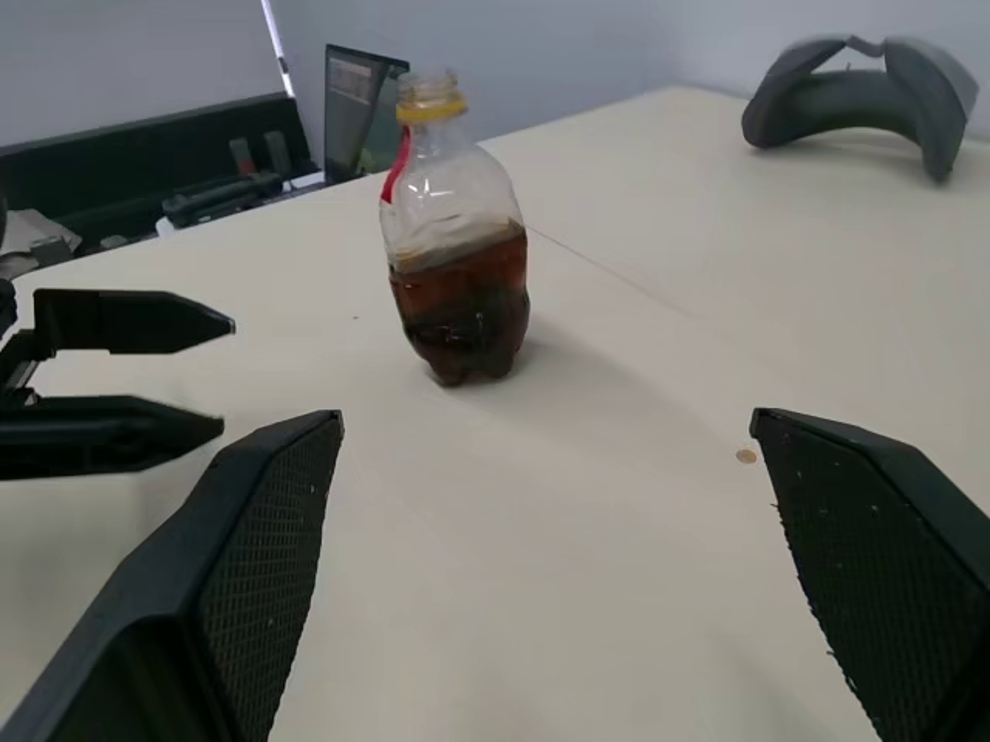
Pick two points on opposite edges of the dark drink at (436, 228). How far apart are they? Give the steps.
Real size ≈ 7.0 cm
Endpoints: (382, 237), (522, 215)
Size in the image = √((522 − 382)² + (237 − 215)²) = 142 px
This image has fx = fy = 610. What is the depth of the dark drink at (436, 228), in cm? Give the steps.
Depth = focal length × real size ÷ size in the image = 610 × 7.0 ÷ 142 = 30.1 cm
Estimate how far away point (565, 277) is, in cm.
42.6
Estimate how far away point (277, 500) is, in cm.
7.4
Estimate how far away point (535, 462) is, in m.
0.286
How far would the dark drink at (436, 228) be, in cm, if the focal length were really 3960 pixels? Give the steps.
Depth = focal length × real size ÷ size in the image = 3960 × 7.0 ÷ 142 = 195.2 cm
